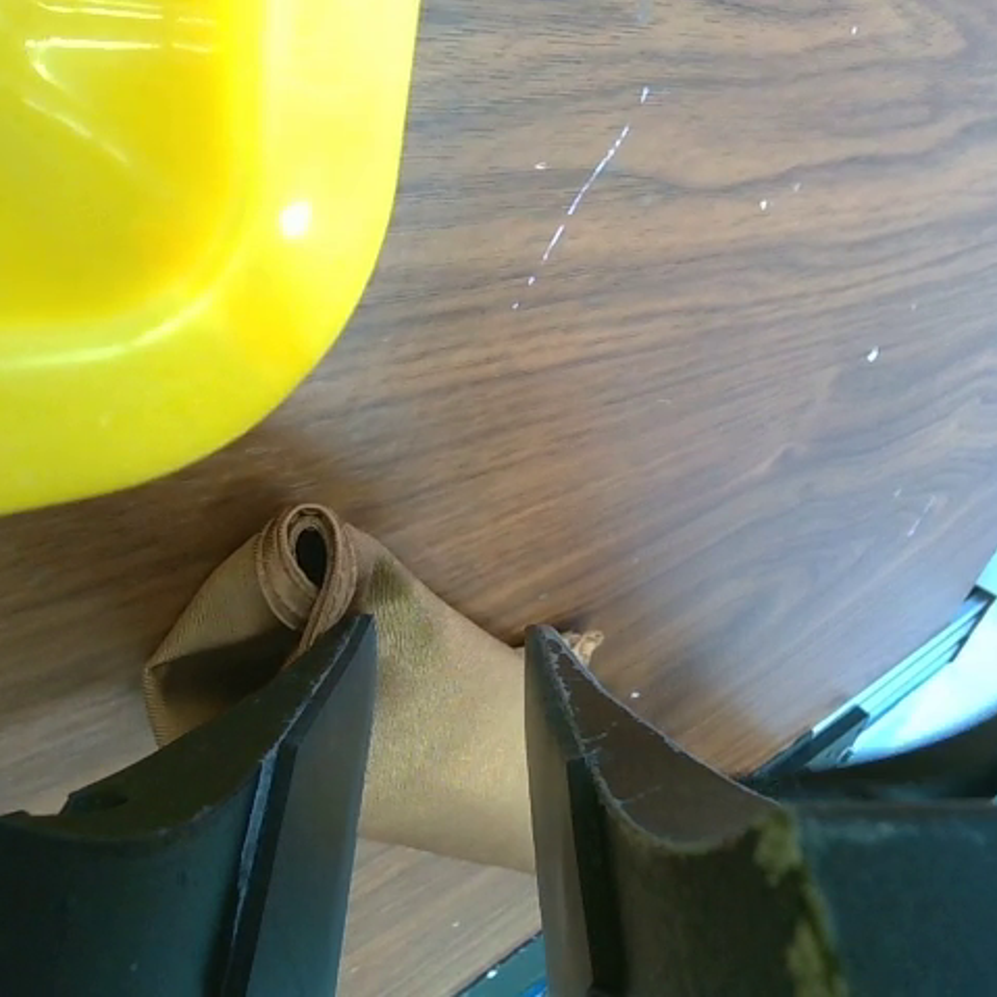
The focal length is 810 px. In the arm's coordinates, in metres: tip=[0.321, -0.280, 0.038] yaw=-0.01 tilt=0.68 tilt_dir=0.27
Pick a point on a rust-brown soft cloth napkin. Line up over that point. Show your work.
Rust-brown soft cloth napkin: pixel (444, 787)
Spot straight below the gripper: (396, 586)
Error right in the image ≈ 0.000 m
Error up in the image ≈ -0.052 m
Image right, in the arm's axes = (cos(yaw), sin(yaw)) = (cos(-0.01), sin(-0.01)) = (1.000, -0.010)
Image up, in the arm's axes = (-sin(yaw), cos(yaw)) = (0.010, 1.000)
Move = error right × image right + error up × image up = 0.000 × (1.000, -0.010) + (-0.052) × (0.010, 1.000) = (-0.001, -0.052) m
Target = tip + move = (0.321, -0.280) + (-0.001, -0.052) = (0.320, -0.332) m
Length of the move = √((-0.001)² + (-0.052)²) = 0.052 m
Already lined up (within 0.02 m)? 0.052 ≥ 0.02, so no
